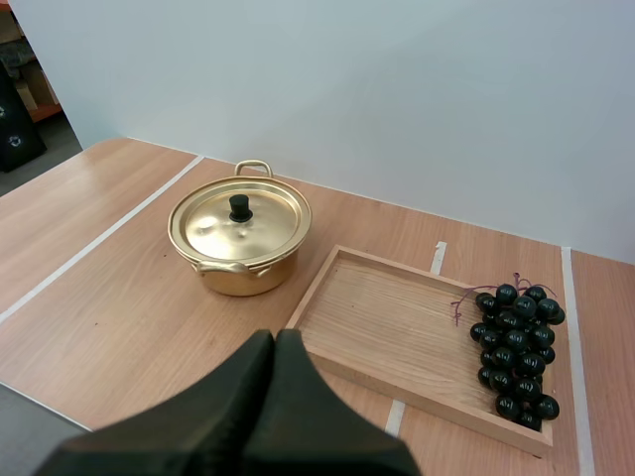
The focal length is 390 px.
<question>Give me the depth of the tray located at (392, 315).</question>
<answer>43.8 centimeters</answer>
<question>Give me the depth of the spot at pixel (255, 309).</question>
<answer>45.2 centimeters</answer>
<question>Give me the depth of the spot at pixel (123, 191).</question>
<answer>62.0 centimeters</answer>
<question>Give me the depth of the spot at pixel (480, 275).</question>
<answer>49.8 centimeters</answer>
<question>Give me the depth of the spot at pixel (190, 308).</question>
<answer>45.1 centimeters</answer>
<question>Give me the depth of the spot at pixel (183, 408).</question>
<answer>6.5 centimeters</answer>
